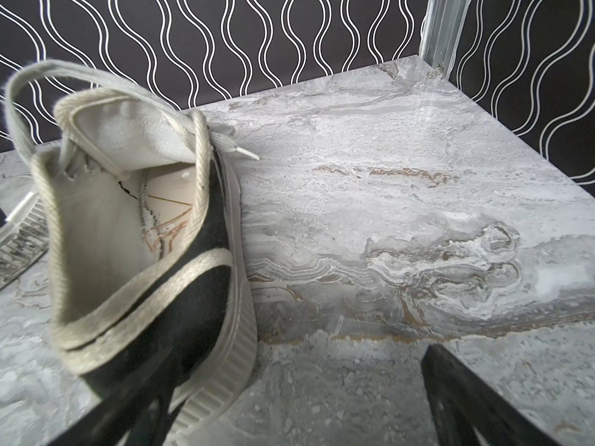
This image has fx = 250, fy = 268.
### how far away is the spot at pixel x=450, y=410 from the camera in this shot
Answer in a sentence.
The camera is separated from the spot at pixel x=450, y=410 by 7.9cm.

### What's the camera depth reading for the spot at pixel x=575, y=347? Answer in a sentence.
The camera sees the spot at pixel x=575, y=347 at a depth of 13.0cm.

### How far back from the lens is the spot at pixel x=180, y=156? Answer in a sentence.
The camera's distance to the spot at pixel x=180, y=156 comes out to 19.7cm.

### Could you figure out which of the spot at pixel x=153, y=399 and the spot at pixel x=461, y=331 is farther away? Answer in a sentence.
Given the spot at pixel x=153, y=399 and the spot at pixel x=461, y=331, the farther one from the lens is the spot at pixel x=461, y=331.

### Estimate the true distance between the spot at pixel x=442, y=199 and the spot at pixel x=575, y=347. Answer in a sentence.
Between the spot at pixel x=442, y=199 and the spot at pixel x=575, y=347, the distance is 11.0cm.

